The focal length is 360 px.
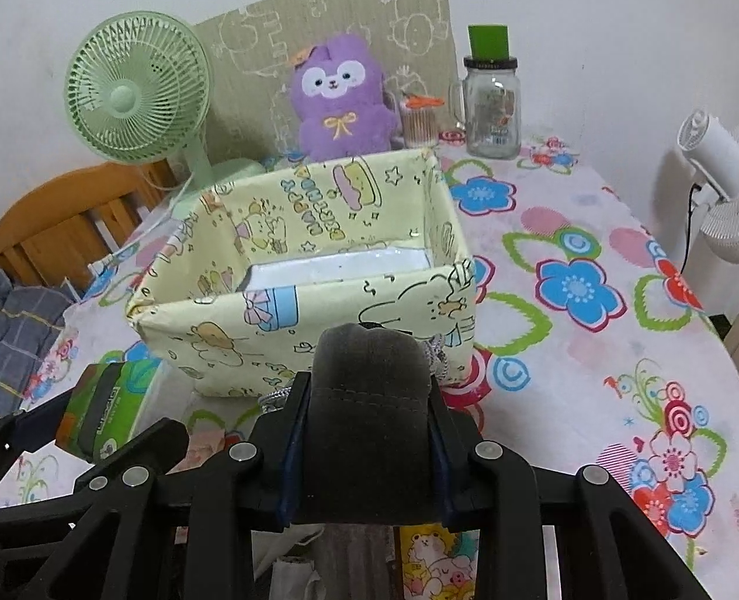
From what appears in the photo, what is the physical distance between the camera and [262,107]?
0.535 metres

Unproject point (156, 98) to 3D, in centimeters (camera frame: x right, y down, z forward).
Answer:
(-25.1, -23.7, 32.2)

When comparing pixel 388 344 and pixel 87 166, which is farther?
pixel 87 166

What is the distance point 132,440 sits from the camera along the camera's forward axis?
9.8 cm

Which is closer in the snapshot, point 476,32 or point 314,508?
point 314,508

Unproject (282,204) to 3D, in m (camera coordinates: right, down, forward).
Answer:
(-0.073, -0.080, 0.288)

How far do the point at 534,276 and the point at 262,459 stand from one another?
10.44 inches

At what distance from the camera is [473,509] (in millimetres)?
63

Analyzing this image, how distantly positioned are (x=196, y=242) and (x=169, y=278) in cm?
4.8

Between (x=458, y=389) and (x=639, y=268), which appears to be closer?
(x=458, y=389)

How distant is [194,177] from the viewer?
19.28 inches

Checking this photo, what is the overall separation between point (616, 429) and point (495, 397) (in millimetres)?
84

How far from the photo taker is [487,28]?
331mm

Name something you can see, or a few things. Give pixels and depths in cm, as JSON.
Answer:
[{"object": "dark grey drawstring pouch", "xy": [370, 393], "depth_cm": 9.4}, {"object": "tissue pack", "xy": [104, 406], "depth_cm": 11.8}]

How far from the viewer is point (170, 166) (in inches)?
23.95

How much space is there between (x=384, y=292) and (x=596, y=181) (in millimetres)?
384

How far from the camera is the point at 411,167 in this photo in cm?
26.8

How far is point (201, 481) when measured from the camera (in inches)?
2.49
